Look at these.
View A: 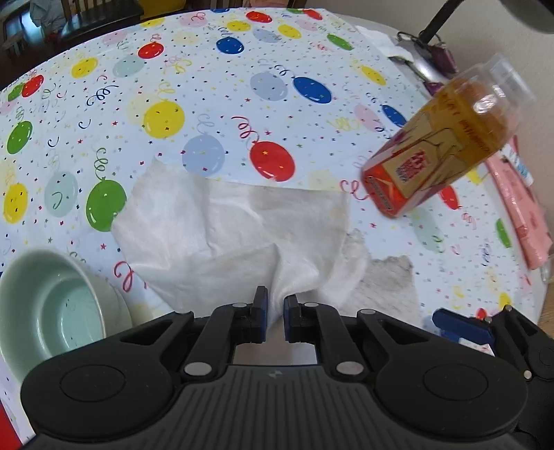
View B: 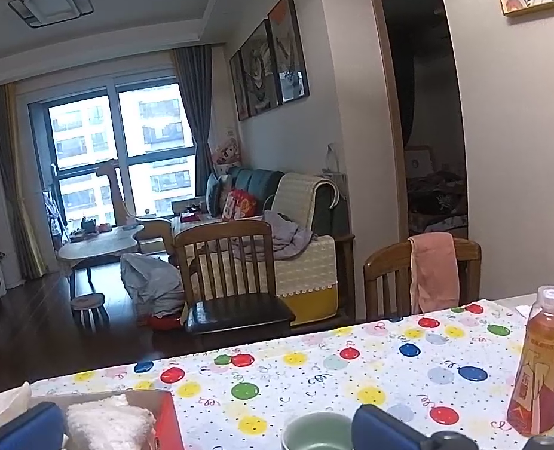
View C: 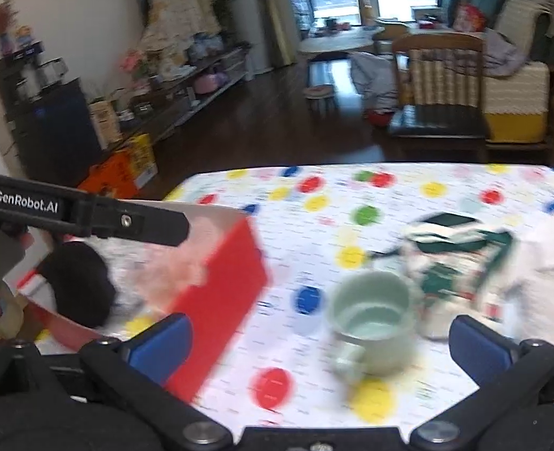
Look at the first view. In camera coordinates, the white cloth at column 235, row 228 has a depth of 0.168 m.
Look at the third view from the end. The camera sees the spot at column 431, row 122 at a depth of 0.152 m.
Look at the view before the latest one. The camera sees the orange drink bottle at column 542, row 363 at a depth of 0.441 m.
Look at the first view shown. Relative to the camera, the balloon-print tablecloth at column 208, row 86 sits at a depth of 0.243 m.
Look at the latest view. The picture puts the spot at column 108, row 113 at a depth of 2.490 m.
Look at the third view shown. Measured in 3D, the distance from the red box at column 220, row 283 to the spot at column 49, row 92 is 2.341 m.
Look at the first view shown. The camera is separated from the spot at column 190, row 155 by 0.212 m.
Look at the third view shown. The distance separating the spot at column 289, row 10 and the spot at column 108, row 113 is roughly 3.057 m.
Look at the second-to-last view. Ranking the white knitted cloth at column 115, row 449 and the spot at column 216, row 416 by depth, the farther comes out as the spot at column 216, row 416.
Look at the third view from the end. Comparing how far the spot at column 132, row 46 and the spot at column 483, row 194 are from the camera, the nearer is the spot at column 132, row 46.
